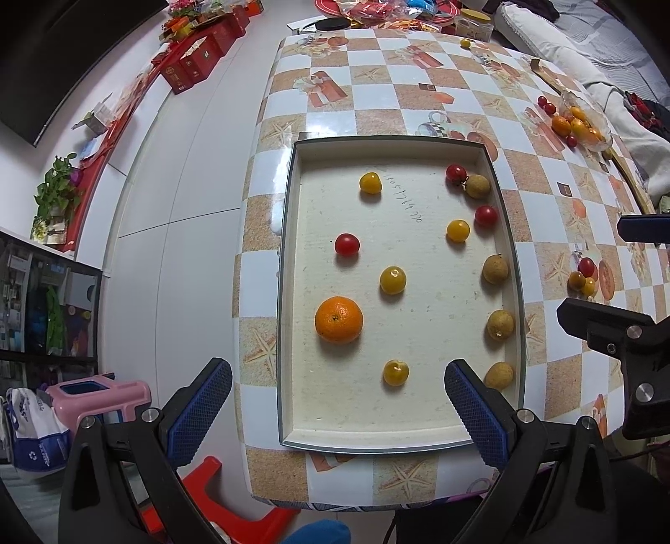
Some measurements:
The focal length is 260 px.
From the camera's spot, on which side of the tan-brown round fruit at (501, 322) should I tell someone to look for the orange at (338, 320), right or left?
left
If this photo were printed on thin paper and held up to a light, would the tan-brown round fruit at (501, 322) look to the right or left of the orange at (338, 320) when seen from the back?
left
